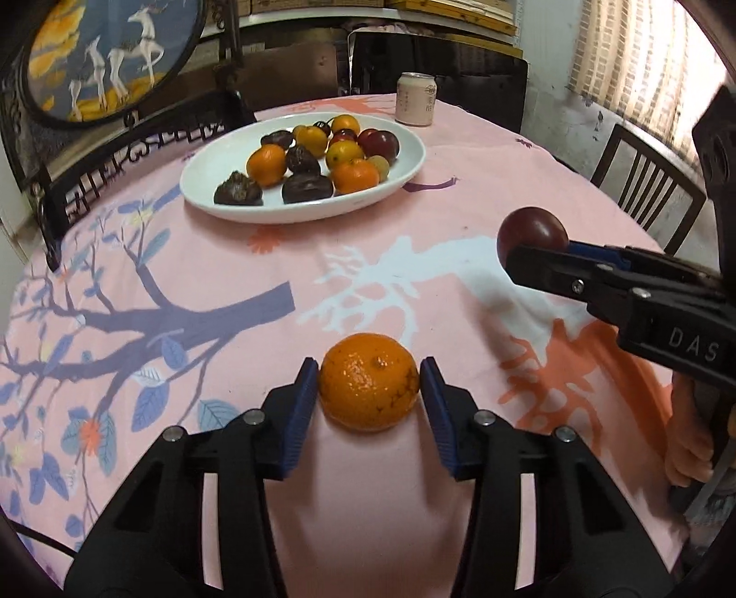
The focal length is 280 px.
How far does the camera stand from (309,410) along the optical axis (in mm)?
101

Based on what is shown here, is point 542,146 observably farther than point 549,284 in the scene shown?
Yes

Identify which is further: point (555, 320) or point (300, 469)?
point (555, 320)

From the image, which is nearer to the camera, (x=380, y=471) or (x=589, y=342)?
(x=380, y=471)

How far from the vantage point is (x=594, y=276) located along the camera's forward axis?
8.1 centimetres

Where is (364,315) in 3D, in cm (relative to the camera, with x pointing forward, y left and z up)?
(16.7, 0.2, -1.4)

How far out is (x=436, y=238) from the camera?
8.49 inches

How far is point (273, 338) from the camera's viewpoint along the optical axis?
0.509ft

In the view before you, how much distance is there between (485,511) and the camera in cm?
4.3

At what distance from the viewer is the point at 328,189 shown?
0.705 feet

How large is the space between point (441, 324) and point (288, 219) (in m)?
0.126

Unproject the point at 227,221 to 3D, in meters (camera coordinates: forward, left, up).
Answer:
(0.220, 0.122, 0.061)

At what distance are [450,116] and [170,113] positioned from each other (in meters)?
0.494

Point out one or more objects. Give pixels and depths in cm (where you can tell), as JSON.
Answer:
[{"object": "wooden chair", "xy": [644, 180]}, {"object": "white oval plate", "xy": [299, 210], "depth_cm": 18.3}, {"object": "pale drink can", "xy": [415, 99], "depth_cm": 36.7}]

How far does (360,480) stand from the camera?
108mm

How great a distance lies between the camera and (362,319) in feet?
0.544

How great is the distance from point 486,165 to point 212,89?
1.414 ft

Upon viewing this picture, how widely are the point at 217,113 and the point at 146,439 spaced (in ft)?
1.517
